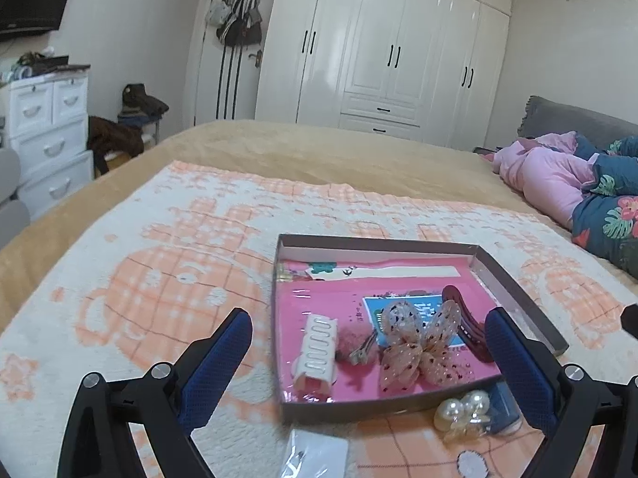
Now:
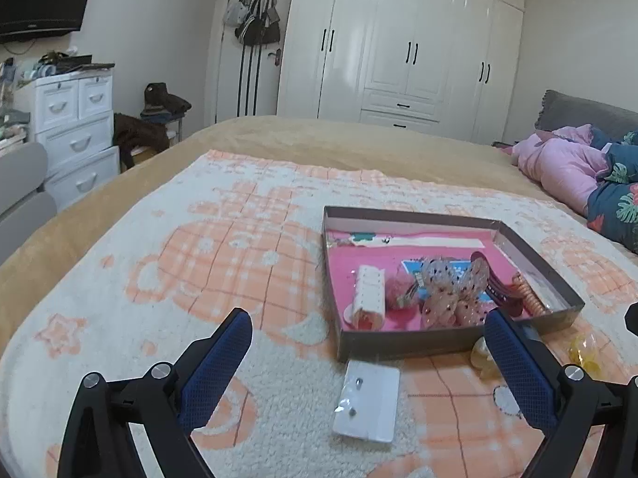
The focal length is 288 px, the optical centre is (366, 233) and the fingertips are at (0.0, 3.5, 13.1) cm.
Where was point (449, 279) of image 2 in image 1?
[413, 326]
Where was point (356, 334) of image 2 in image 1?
[297, 405]
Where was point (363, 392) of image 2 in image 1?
[305, 467]
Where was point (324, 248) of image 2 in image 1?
[275, 286]
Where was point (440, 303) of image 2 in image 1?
[401, 358]
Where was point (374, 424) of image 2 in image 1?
out of view
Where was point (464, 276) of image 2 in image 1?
[431, 322]
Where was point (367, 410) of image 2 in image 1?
out of view
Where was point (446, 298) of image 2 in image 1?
[408, 352]
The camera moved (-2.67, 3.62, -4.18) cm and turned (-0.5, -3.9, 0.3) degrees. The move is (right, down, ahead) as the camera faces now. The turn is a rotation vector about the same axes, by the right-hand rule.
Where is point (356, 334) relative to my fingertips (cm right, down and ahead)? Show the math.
Match in image 1: (297, 405)
Lens distortion: too large to triangulate
Depth by eye ≈ 20.5 cm
Right of the camera ≈ -0.8 cm
Down from the camera ≈ 7.5 cm
From the fingertips = (right, down, depth) - fingertips = (-0.8, 7.5, 20.5) - (0.0, 3.5, 13.1) = (-0.8, 4.0, 7.4) cm
Would closing now pinch that exact spot? no
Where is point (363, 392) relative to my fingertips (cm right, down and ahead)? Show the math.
Match in image 1: (305, 467)
Lens distortion: too large to triangulate
Depth by eye ≈ 17.9 cm
Right of the camera ≈ -0.2 cm
Down from the camera ≈ 11.1 cm
From the fingertips = (right, down, depth) - fingertips = (-0.2, 11.1, 17.9) - (0.0, 3.5, 13.1) = (-0.2, 7.6, 4.8) cm
Would closing now pinch that exact spot? no
